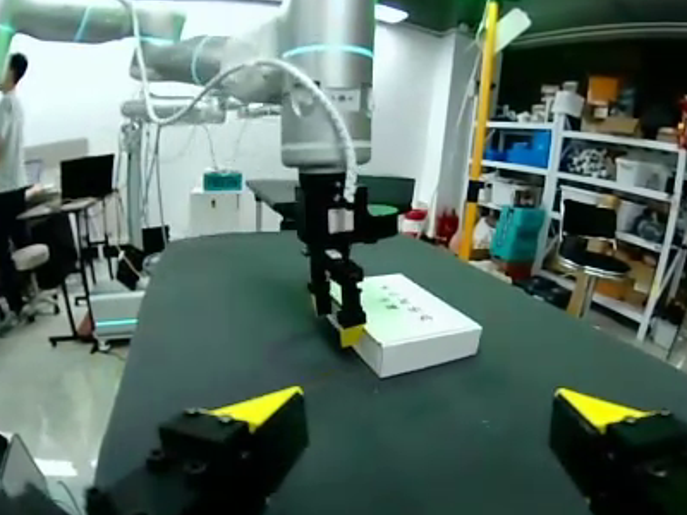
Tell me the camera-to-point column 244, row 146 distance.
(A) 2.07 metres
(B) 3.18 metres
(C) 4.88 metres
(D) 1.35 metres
(B) 3.18 metres

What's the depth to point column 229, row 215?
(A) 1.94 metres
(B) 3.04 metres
(B) 3.04 metres

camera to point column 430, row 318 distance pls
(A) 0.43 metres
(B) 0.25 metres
(A) 0.43 metres

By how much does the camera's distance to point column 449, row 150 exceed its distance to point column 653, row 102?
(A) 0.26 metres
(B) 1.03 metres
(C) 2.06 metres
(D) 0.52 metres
(C) 2.06 metres

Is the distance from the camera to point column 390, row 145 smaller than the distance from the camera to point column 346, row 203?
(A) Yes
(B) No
(B) No

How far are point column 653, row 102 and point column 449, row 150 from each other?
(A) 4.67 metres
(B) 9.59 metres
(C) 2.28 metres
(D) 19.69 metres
(C) 2.28 metres

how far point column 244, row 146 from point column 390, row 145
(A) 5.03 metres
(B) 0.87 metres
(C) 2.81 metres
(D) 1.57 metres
(D) 1.57 metres

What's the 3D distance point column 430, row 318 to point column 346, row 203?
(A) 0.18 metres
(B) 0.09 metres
(A) 0.18 metres

